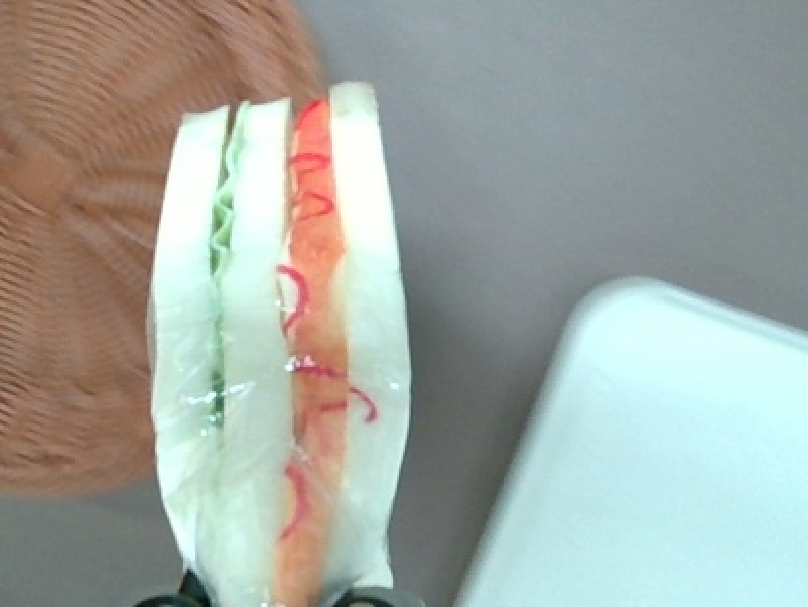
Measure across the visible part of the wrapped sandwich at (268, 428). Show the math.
True size ~ 4.5 cm
Endpoints: (156, 431), (408, 426)
Size in pixels = sqrt((408 - 156)**2 + (431 - 426)**2) = 252 px
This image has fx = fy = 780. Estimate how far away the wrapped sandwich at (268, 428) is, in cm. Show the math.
Depth = focal length * true size / size in pixels = 780 * 4.5 / 252 = 13.9 cm
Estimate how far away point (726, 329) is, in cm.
37.6
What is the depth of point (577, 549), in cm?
40.1
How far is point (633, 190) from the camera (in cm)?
37.2
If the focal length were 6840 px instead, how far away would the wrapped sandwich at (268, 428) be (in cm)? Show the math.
Depth = focal length * true size / size in pixels = 6840 * 4.5 / 252 = 122.1 cm
